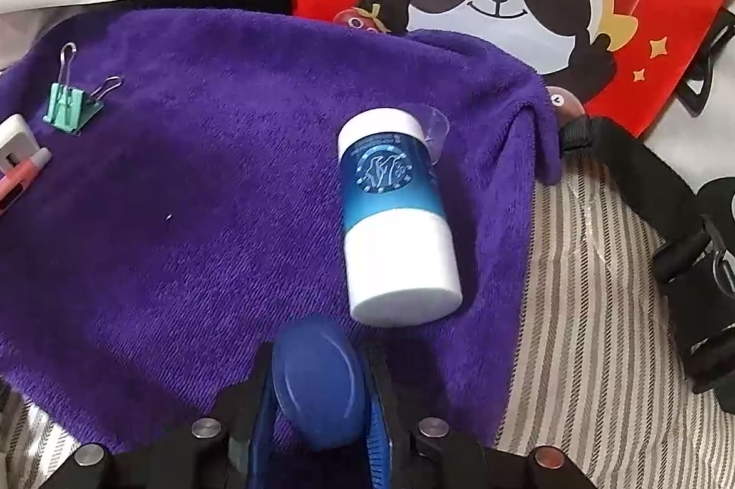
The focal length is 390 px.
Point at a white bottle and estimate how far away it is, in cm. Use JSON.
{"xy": [403, 279], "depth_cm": 10.4}
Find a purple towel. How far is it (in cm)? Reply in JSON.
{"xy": [173, 231], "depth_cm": 15.2}
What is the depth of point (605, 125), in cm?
15.5
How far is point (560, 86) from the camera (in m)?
0.161
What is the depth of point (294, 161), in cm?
16.7
